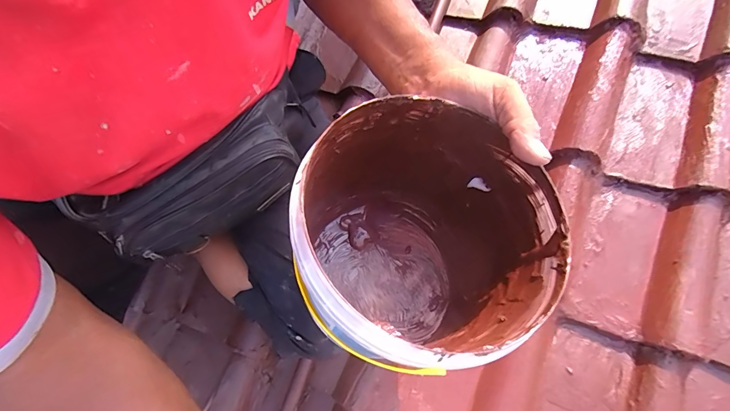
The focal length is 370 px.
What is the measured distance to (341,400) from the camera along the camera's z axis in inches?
20.34

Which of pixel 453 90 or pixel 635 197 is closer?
pixel 453 90

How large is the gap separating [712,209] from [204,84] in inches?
27.24

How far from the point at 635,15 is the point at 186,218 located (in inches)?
30.18

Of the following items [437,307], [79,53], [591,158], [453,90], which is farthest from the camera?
[591,158]

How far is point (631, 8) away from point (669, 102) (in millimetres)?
174

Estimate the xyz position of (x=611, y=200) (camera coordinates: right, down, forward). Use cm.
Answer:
(39.2, -0.8, 58.7)

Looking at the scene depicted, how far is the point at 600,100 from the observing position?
1.954 ft

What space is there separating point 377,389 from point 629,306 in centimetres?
38.0

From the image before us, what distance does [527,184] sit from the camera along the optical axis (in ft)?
1.024

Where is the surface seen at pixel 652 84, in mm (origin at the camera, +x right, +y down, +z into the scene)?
(498, -209, 640)

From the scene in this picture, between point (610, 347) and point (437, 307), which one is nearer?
point (437, 307)

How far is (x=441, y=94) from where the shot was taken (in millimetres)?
318

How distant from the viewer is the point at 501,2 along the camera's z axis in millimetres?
663

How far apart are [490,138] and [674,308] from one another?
408 millimetres

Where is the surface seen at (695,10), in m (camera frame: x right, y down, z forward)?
(0.596, -0.351, 0.667)

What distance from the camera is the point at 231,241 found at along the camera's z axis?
1.570 ft

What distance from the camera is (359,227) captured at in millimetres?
438

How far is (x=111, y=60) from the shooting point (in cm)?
20.9

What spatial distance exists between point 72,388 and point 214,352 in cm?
32.8

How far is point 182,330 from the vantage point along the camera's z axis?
0.608 metres

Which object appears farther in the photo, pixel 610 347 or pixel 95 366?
pixel 610 347

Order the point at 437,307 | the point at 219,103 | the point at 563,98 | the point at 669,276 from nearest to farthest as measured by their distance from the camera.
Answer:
the point at 219,103 → the point at 437,307 → the point at 669,276 → the point at 563,98
